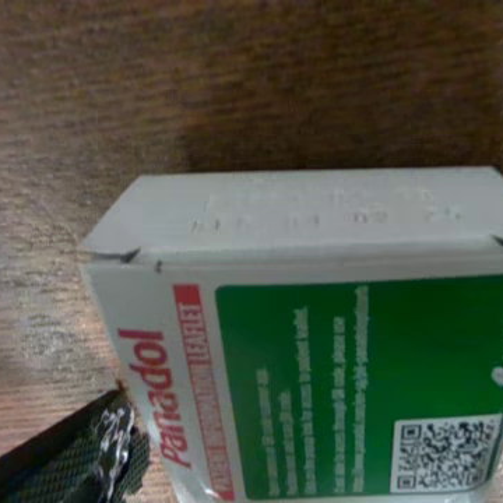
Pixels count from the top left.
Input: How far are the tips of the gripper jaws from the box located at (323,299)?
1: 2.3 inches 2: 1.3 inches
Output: 1
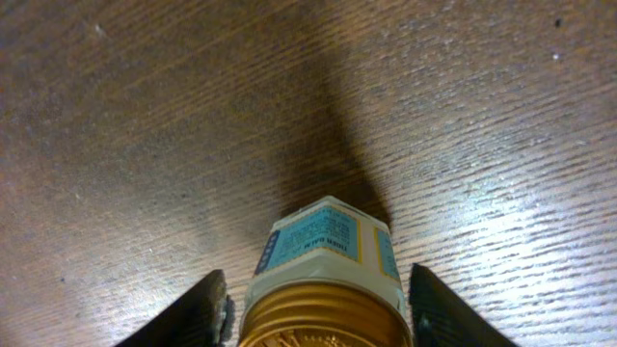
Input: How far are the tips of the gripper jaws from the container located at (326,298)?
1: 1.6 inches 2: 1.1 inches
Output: 2
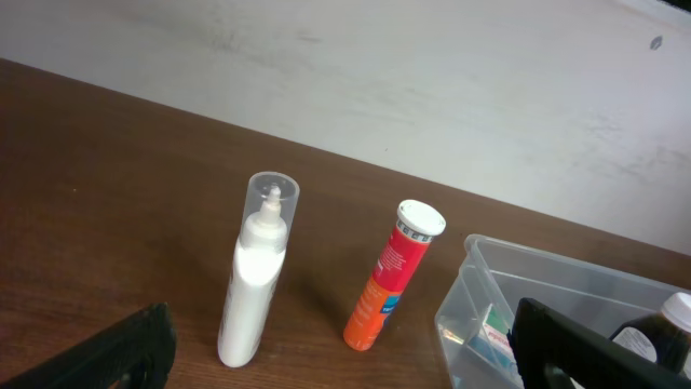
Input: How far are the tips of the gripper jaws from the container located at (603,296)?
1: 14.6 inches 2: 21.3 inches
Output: 1
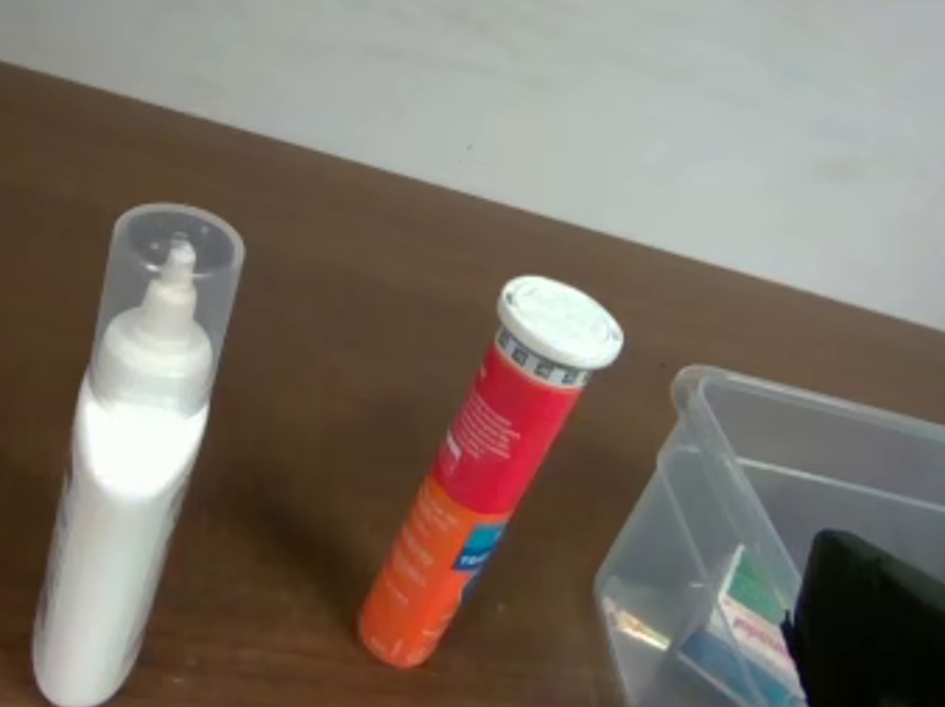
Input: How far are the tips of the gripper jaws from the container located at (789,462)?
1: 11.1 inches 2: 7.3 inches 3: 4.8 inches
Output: 1
